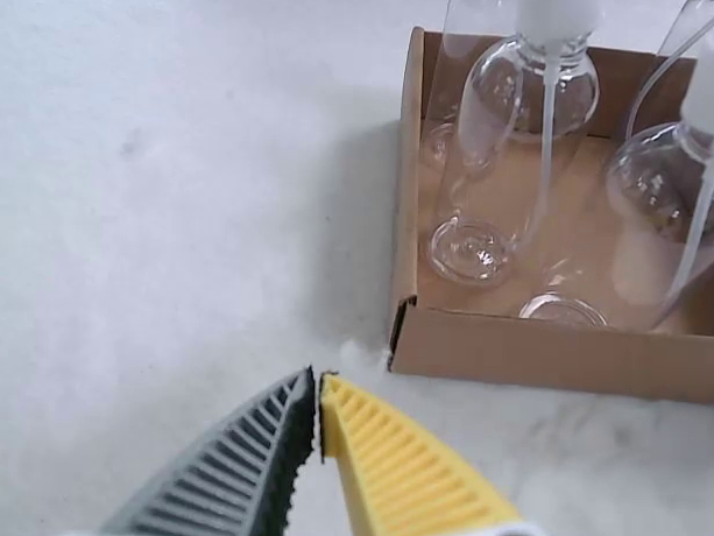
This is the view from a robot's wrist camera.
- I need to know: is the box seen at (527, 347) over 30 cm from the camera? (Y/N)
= N.
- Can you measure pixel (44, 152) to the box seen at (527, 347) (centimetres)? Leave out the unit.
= 29.6
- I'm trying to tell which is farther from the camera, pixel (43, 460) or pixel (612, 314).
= pixel (612, 314)
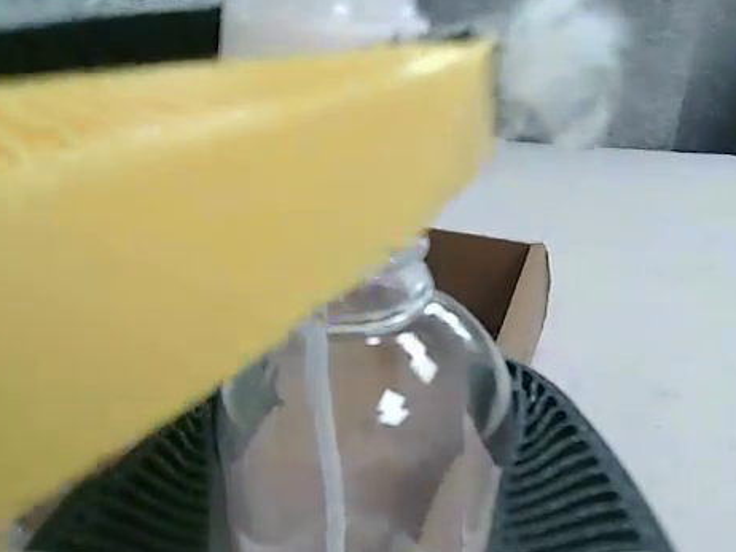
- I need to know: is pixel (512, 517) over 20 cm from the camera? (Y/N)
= N.
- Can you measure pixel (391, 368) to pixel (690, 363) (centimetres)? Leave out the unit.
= 23.1
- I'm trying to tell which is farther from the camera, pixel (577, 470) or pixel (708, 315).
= pixel (708, 315)
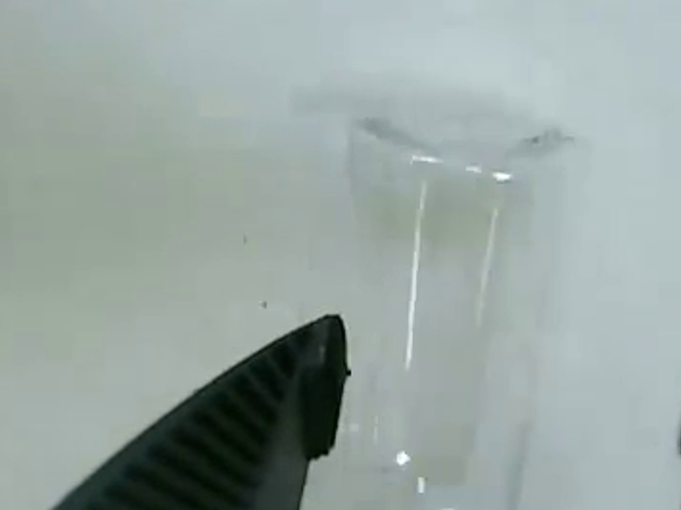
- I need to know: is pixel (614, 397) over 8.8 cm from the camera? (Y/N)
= Y.
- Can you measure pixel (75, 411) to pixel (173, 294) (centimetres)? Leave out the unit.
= 3.7
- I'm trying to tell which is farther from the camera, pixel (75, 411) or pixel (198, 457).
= pixel (75, 411)
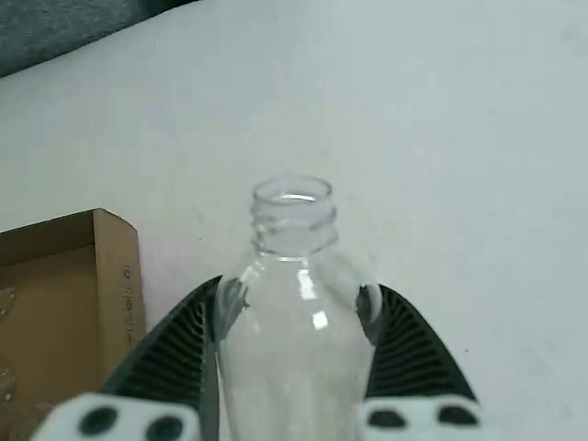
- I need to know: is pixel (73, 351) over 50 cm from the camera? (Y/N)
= N.
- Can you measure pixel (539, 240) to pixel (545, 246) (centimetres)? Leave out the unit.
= 0.5
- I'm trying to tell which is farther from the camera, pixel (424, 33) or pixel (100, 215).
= pixel (424, 33)
